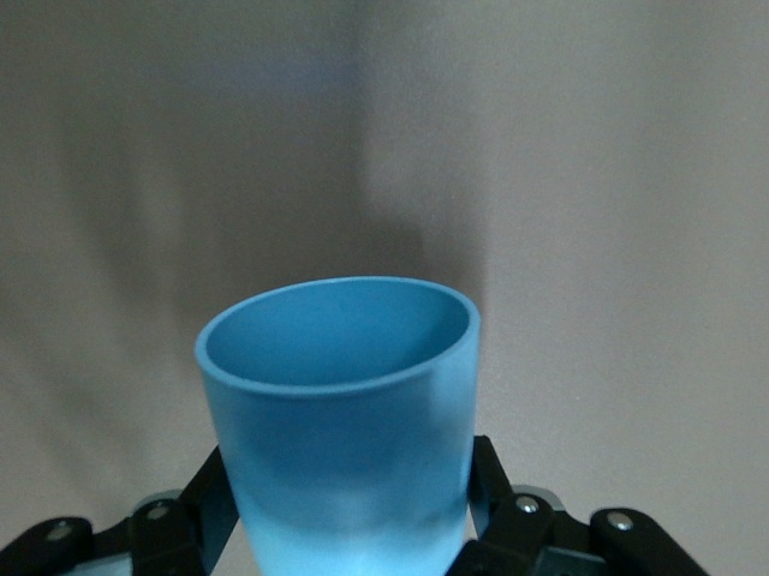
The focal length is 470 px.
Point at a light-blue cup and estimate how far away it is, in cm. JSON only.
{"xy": [327, 455], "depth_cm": 10.2}
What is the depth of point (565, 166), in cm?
17.7
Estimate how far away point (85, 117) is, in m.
0.164
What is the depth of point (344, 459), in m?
0.102
